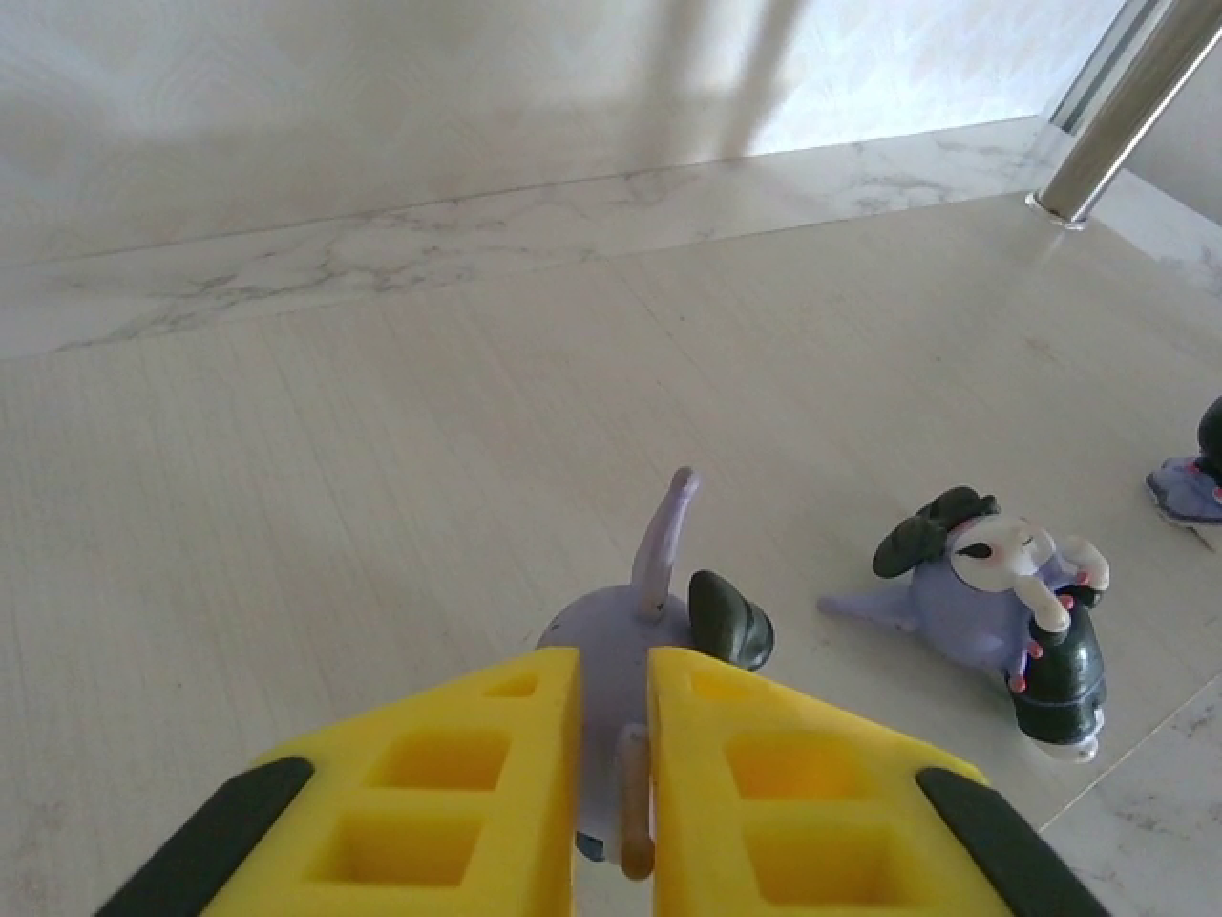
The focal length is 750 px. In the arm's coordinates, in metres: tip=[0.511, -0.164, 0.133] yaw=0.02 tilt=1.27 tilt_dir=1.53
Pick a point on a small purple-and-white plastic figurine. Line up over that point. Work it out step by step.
Small purple-and-white plastic figurine: at (640, 608)
Where the gripper would land: (611, 697)
Gap right in the picture ≈ 0.003 m
Gap up in the picture ≈ 0.014 m
Picture right, in the arm's axes = (cos(yaw), sin(yaw)) = (cos(0.02), sin(0.02)) = (1.000, 0.020)
Picture up, in the arm's axes = (-sin(yaw), cos(yaw)) = (-0.020, 1.000)
Move = gap right · picture right + gap up · picture up = 0.003 · (1.000, 0.020) + 0.014 · (-0.020, 1.000) = (0.003, 0.014) m
New position = tip + move = (0.511, -0.164) + (0.003, 0.014) = (0.514, -0.150) m
Length of the move = √(0.003² + 0.014²) = 0.014 m
Lined up to begin with (within 0.02 m)? 0.014 < 0.02, so yes
